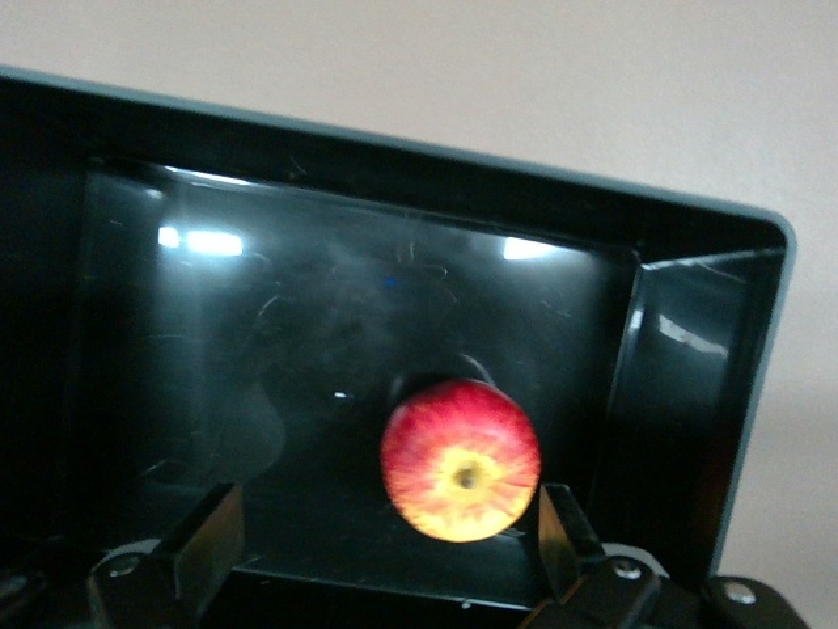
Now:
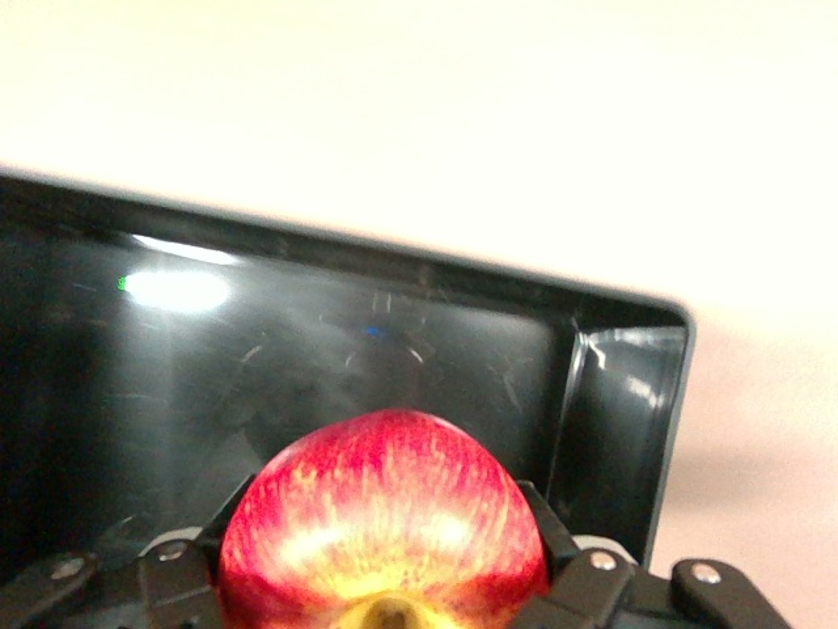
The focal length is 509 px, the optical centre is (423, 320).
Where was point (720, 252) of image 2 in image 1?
[796, 180]
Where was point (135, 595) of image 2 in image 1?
on the gripper
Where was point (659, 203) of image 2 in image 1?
[730, 127]
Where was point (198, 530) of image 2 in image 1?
on the gripper
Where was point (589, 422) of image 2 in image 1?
[652, 361]
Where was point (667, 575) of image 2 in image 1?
on the gripper
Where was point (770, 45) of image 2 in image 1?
out of view
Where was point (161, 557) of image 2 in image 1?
on the gripper
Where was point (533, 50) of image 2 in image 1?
out of view
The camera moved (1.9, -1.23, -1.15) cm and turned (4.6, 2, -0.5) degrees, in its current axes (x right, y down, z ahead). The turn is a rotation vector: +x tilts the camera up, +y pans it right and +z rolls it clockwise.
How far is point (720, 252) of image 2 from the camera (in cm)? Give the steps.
Same point in image 1: (796, 180)
Lens distortion: small
With the camera's turn undone = (796, 180) rotated by (-4.6, -2, 0.5) degrees = (764, 229)
Shift in x = 764 - 720 = 44 px
Pixels from centre = 764 - 423 = 341 px
Depth = (focal length * move right - pixels from centre * move ahead) / shift = (509 * 1.9 - 341 * (-1.15)) / 44 = (967.1 - (-392.15)) / 44 = 1359.25 / 44 = 30.9 cm
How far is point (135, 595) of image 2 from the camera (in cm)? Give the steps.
Same point in image 1: it moves with the camera, so can't triangulate
Depth by eye: about 10.3 cm
